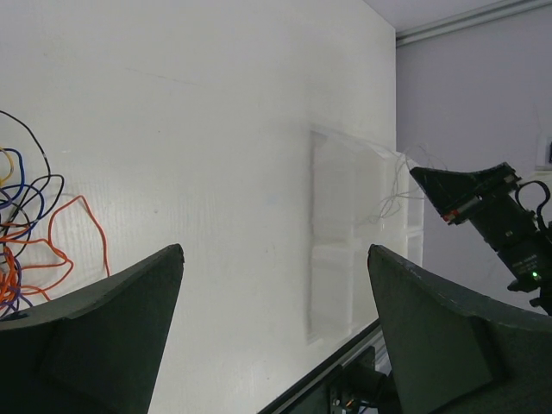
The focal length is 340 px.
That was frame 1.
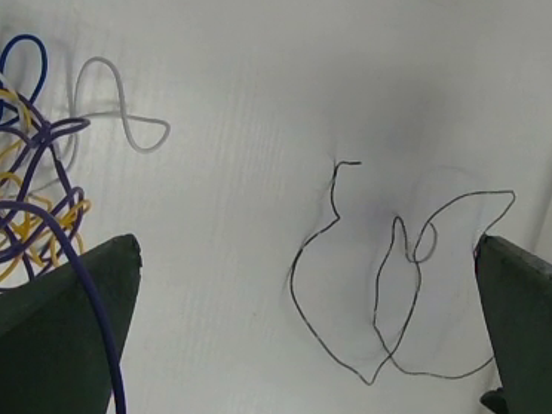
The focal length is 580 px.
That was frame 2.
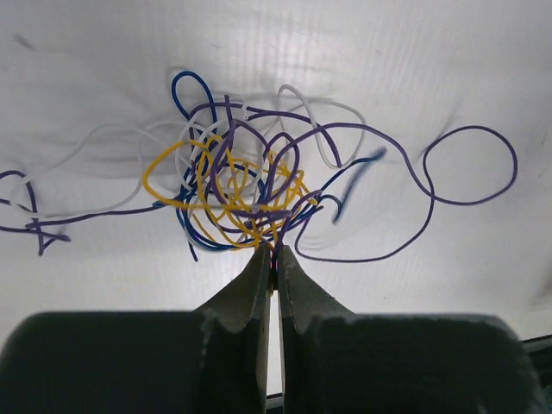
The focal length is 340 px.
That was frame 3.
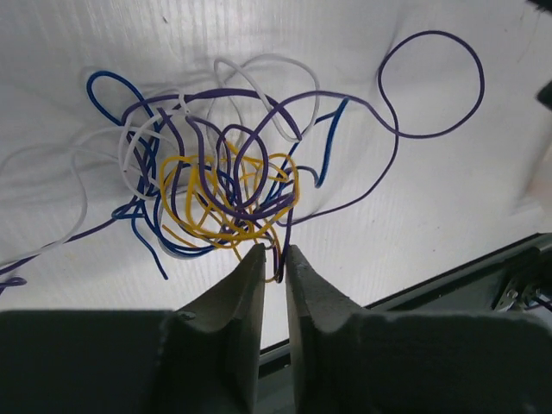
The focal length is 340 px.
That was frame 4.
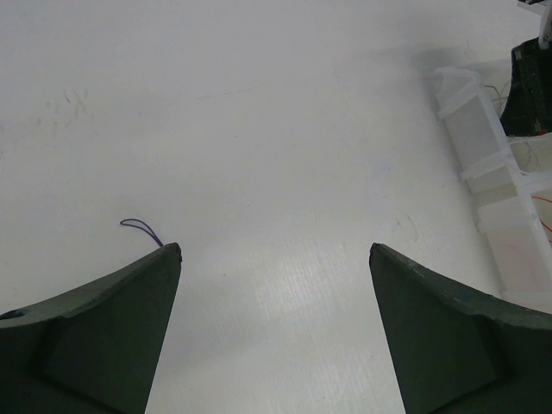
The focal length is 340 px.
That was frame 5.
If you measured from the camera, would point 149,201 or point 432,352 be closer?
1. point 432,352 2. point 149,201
1

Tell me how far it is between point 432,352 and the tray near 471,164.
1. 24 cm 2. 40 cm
2

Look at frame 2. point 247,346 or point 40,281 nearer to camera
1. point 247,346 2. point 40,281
2

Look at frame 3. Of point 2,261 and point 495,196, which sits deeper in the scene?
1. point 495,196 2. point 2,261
1

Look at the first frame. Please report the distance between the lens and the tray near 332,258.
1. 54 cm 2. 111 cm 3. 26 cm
1

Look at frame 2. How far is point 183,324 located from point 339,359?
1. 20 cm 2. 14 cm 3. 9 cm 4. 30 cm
2

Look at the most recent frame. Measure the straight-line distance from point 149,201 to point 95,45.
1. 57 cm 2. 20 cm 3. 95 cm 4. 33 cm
2

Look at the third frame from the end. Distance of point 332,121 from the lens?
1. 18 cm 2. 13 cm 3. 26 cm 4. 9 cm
1

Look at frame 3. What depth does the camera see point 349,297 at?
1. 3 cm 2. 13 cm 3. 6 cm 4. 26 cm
4

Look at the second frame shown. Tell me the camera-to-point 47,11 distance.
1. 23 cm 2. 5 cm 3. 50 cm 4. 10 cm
1

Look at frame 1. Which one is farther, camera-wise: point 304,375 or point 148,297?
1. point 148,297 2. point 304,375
2

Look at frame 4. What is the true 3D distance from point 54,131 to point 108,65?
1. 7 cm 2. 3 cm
2

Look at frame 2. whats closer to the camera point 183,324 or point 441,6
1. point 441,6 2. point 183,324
2

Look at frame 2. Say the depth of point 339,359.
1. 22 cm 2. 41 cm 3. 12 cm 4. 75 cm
2

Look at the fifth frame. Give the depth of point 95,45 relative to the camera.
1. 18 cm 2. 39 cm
2

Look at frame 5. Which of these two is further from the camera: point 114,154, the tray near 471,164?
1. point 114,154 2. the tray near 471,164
2

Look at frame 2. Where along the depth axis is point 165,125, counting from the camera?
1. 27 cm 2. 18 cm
1

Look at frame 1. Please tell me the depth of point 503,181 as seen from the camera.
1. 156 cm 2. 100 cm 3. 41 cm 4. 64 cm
3

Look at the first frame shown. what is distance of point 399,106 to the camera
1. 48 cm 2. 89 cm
2

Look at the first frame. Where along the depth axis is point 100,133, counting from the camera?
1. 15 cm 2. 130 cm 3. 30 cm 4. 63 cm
3

